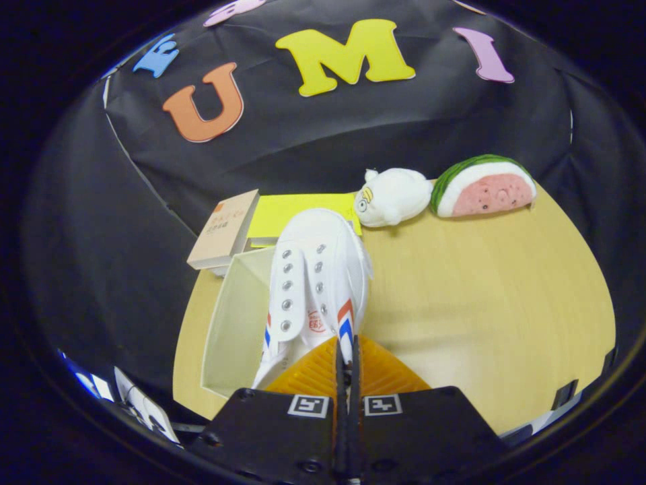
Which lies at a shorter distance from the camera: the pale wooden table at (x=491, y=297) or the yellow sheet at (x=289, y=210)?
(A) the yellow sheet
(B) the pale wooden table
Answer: (B)
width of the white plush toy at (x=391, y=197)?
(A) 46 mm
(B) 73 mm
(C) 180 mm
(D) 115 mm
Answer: (C)
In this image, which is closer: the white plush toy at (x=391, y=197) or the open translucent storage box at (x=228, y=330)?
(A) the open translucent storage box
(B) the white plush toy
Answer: (A)
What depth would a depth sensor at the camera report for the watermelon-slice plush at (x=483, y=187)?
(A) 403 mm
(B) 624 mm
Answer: (A)
